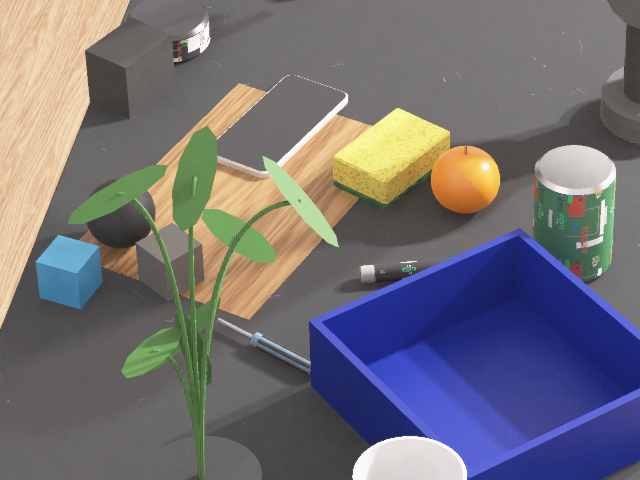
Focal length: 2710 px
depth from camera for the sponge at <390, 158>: 8.6 ft.
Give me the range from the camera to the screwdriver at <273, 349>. 8.0 ft.
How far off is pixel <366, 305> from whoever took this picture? 7.8 ft.
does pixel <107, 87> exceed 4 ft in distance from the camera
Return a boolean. True
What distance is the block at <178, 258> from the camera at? 8.2 ft.
